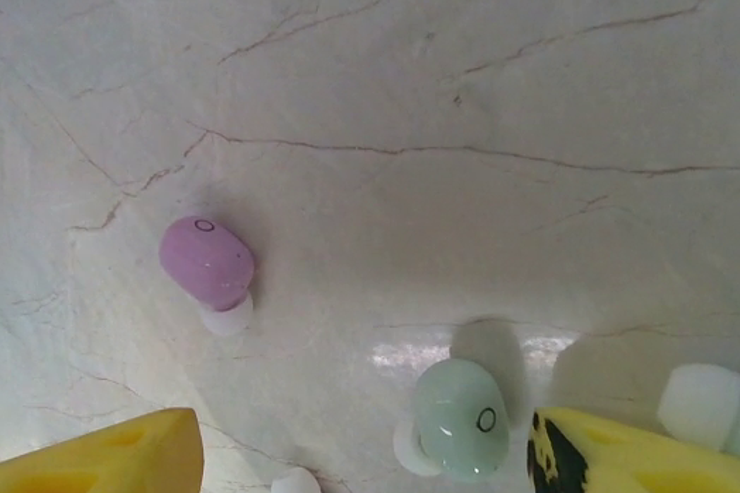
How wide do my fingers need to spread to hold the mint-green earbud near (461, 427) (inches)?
0.7 inches
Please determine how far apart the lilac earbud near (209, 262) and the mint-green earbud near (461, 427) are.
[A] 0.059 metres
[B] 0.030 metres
[A]
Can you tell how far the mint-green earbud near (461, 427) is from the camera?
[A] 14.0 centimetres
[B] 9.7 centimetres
[B]
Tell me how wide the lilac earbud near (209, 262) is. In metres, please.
0.015 metres
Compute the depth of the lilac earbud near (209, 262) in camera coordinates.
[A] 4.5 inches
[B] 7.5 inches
[A]
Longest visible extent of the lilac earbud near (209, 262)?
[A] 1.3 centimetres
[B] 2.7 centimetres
[B]
